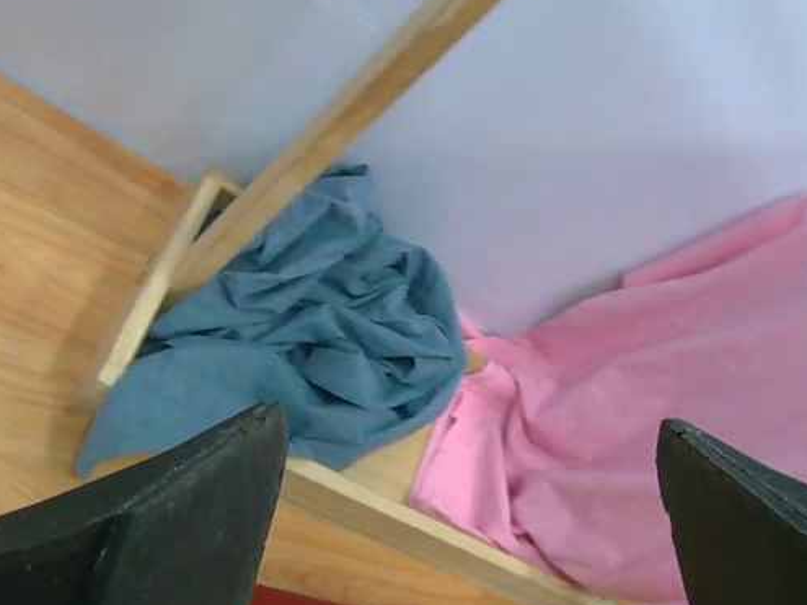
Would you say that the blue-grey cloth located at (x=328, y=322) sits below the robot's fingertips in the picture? no
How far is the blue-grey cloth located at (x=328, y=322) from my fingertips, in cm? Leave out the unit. 39.3
